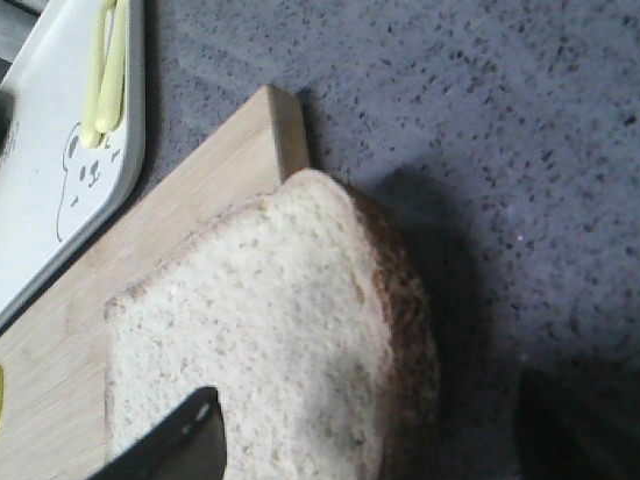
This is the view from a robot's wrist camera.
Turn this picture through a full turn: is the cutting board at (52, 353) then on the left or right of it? Left
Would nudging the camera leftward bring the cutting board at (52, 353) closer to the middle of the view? Yes
